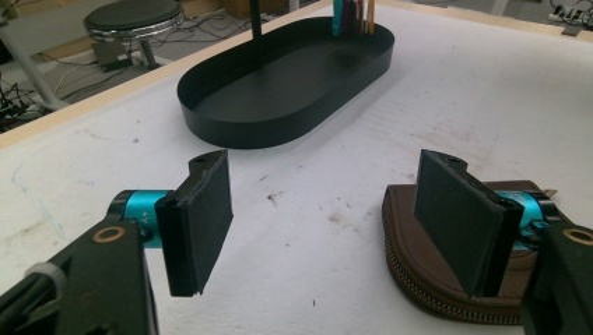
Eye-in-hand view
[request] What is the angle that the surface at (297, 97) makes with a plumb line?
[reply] 89 degrees
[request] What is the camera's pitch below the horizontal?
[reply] 43 degrees
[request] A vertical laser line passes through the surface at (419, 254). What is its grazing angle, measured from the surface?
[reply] 87 degrees
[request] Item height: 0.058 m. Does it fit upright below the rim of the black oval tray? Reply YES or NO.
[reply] NO
